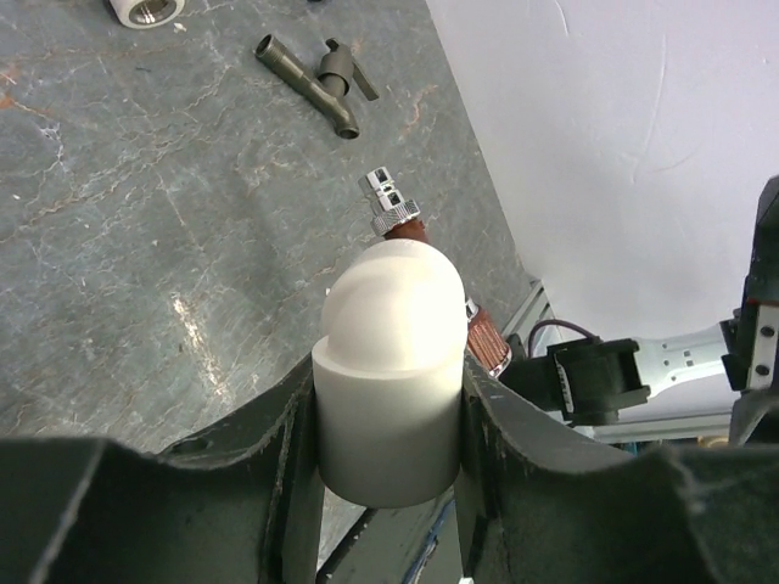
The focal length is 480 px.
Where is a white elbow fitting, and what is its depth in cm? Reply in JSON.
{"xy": [387, 358], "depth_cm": 9.8}
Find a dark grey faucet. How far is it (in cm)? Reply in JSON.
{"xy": [325, 88], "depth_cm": 39.6}
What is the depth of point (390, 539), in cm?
34.6
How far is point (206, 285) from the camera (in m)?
0.28
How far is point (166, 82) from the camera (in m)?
0.29
